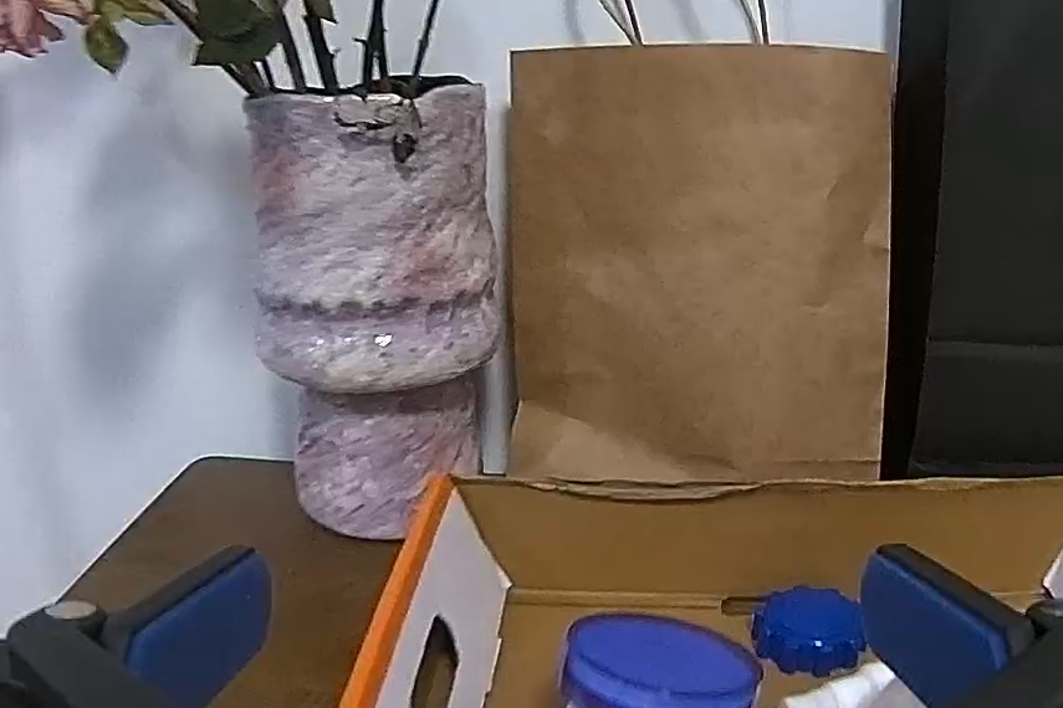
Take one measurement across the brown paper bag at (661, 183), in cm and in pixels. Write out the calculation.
True size ≈ 20.4 cm
Edge pixels: (508, 182), (887, 186)
Size in the image = √((887 - 508)² + (186 - 182)²) = 379 px
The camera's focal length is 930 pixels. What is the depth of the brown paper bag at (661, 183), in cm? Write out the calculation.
Distance from the camera = focal length × true size / size in the image = 930 × 20.4 / 379 = 50.1 cm
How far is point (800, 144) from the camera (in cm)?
45.4
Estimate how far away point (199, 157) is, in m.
0.555
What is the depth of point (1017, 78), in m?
0.393
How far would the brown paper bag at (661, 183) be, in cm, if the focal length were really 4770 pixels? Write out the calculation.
Distance from the camera = focal length × true size / size in the image = 4770 × 20.4 / 379 = 256.7 cm
